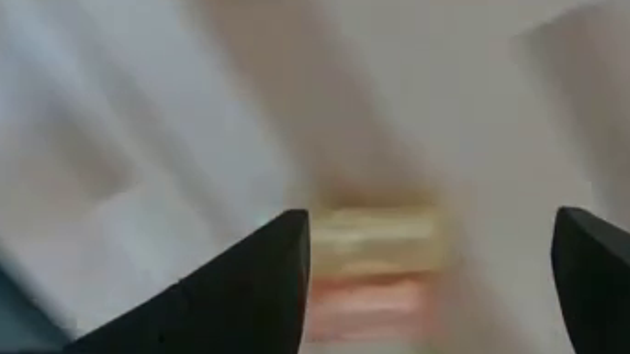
Looking at the spot at (287, 279) and the spot at (39, 158), the one further back is the spot at (39, 158).
Between the spot at (225, 276) and the spot at (114, 193), the one closer to the camera is the spot at (225, 276).
The Euclidean distance from the spot at (287, 279) to the spot at (395, 283) measures 0.15 meters.
The camera is separated from the spot at (605, 254) by 0.08 meters.
Measured point to point, the spot at (605, 254) and the spot at (225, 276) are 0.05 meters apart.
From where the picture was taken, the spot at (607, 213) is about 0.20 meters away.
